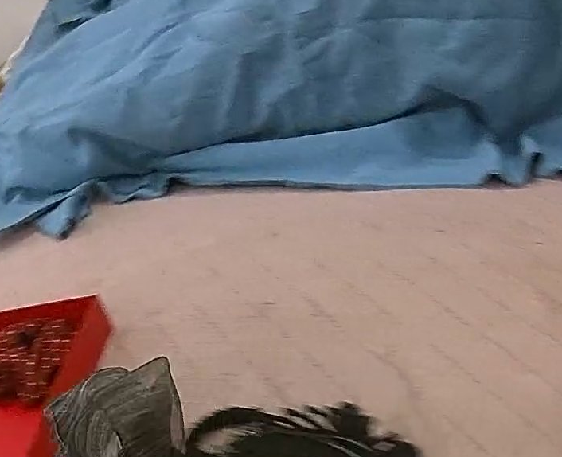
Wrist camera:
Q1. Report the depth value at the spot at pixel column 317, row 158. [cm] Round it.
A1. 54 centimeters.

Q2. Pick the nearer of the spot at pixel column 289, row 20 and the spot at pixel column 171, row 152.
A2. The spot at pixel column 289, row 20.

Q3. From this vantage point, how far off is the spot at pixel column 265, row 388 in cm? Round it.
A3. 30 centimeters.

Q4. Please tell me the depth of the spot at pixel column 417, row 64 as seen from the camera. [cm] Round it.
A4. 49 centimeters.

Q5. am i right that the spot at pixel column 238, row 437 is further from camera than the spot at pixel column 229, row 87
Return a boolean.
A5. False

